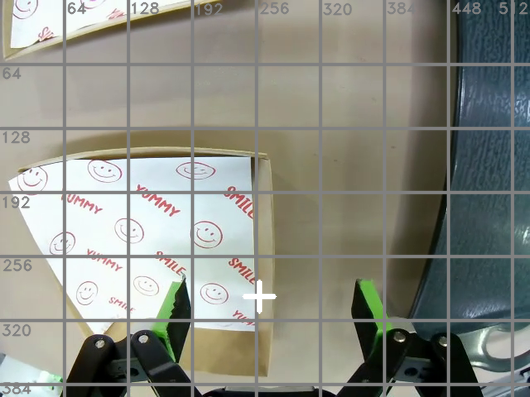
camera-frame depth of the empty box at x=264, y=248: 158 millimetres.
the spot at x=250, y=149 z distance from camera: 138 millimetres.
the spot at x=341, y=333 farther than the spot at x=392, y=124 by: 61 millimetres.
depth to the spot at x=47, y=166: 118 millimetres.
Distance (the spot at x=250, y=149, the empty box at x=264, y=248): 53 millimetres.
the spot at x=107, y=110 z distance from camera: 130 millimetres.
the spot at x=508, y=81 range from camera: 109 millimetres.
